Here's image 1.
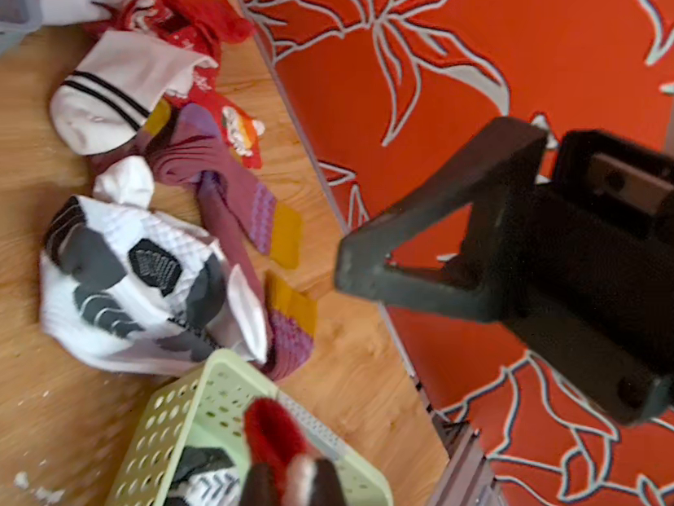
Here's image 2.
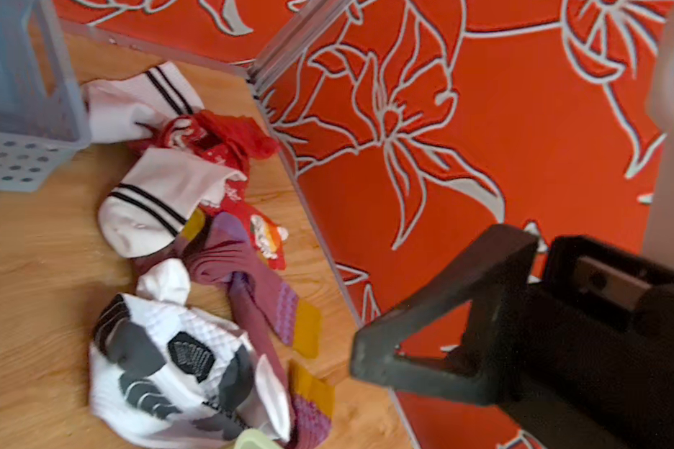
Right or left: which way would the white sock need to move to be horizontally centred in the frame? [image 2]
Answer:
right
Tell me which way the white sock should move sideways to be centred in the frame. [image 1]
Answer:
right
